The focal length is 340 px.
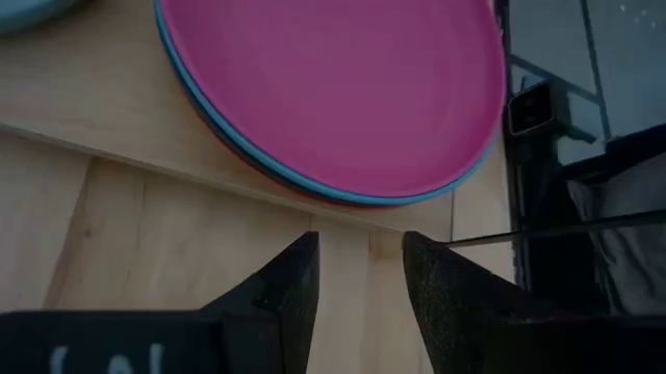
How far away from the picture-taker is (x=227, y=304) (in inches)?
2.41

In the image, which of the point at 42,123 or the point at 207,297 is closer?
the point at 42,123

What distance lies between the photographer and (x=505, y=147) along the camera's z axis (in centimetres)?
34.8

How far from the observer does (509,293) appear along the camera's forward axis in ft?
0.21

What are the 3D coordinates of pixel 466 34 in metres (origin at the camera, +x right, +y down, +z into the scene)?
(0.088, -0.105, 0.224)

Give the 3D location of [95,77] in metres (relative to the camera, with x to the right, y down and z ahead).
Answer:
(-0.119, -0.056, 0.166)

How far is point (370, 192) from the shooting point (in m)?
0.16

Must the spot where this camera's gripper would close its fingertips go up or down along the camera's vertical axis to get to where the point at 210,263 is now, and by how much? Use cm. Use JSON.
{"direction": "down", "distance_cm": 2.5}

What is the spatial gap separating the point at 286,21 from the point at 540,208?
29.1cm

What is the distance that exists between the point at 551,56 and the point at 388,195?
40.8 centimetres

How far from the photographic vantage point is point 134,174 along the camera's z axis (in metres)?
0.20

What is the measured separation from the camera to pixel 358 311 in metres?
0.23

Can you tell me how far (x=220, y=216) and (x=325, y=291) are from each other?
85mm

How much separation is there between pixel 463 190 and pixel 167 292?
9.77 inches

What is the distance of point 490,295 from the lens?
65mm

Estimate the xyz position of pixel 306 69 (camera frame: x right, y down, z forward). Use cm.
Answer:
(-1.6, -6.6, 18.2)

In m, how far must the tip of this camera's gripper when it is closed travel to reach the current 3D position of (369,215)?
0.10

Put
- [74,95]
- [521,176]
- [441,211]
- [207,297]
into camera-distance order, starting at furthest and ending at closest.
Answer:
1. [521,176]
2. [441,211]
3. [207,297]
4. [74,95]

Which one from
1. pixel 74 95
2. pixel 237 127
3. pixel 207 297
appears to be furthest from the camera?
pixel 207 297

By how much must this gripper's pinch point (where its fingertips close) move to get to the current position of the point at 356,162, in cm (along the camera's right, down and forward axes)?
(0.1, -3.4, 6.8)

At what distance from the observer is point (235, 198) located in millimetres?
220

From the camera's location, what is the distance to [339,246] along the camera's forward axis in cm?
24.1

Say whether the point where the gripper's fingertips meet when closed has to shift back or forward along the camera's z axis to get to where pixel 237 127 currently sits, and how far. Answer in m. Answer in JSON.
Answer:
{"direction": "forward", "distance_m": 0.026}

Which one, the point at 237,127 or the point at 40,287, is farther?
the point at 40,287

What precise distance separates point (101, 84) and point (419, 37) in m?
0.19

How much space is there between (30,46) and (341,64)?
152 millimetres

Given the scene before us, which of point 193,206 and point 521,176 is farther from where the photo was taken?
point 521,176
